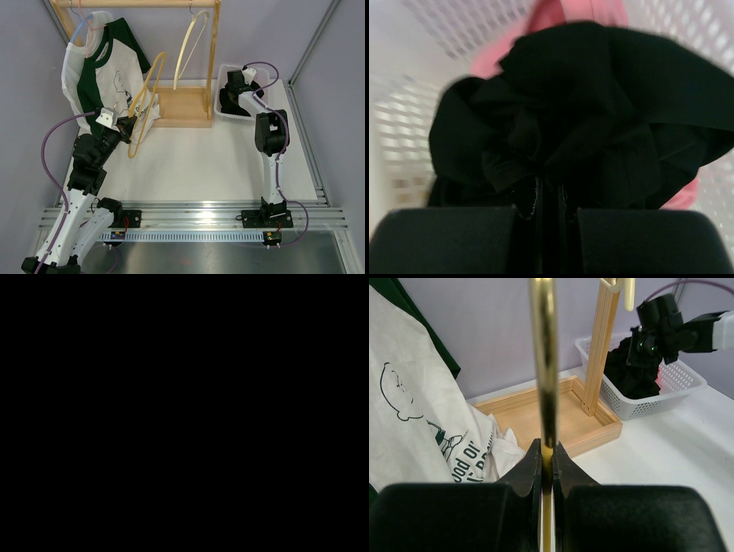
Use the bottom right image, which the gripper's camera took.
Please report the distance between the lens and the black t-shirt at pixel <632, 372>.

About 0.59 metres from the camera.

Please report the distance between the lens and the basket at pixel <646, 408>.

About 0.59 metres from the camera.

Please report the distance between the lens and pixel <651, 330>.

About 0.47 metres from the camera.

Please report the distance between the lens and pixel <460, 417>.

About 0.44 metres from the camera.

Please report the distance between the lens and pixel <474, 292>.

About 0.51 metres from the camera.

Please report the distance between the lens and pixel <667, 330>.

About 0.44 metres from the camera.

Any idea how far the basket at pixel <646, 408> is from the black t-shirt at pixel <632, 372>?

Best guess: 0.10 metres.

